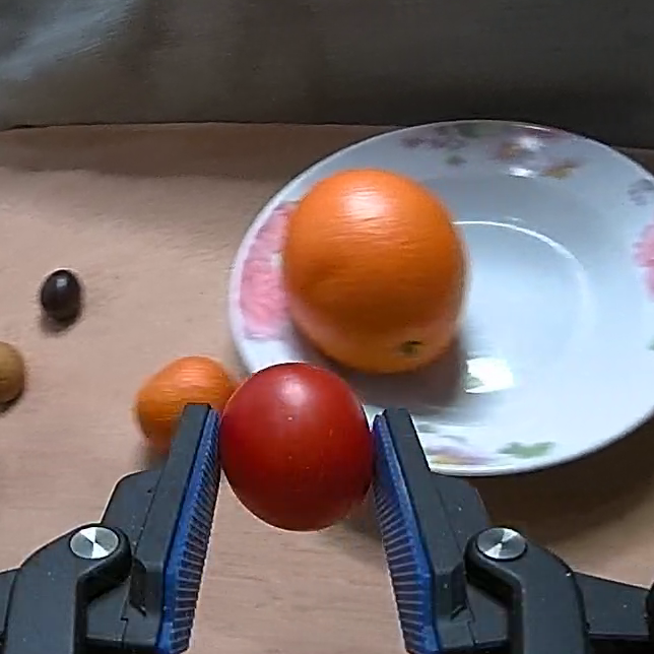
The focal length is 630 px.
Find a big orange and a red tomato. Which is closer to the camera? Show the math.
Big orange: at (372, 255), depth ≈ 19.0 cm
Red tomato: at (298, 448), depth ≈ 10.8 cm
Depths: 10.8 < 19.0
Closer to the camera: red tomato
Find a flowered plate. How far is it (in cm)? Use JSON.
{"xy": [591, 282], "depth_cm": 22.4}
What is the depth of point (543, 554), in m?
0.074
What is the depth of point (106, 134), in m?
0.381
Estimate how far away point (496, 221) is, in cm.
26.0
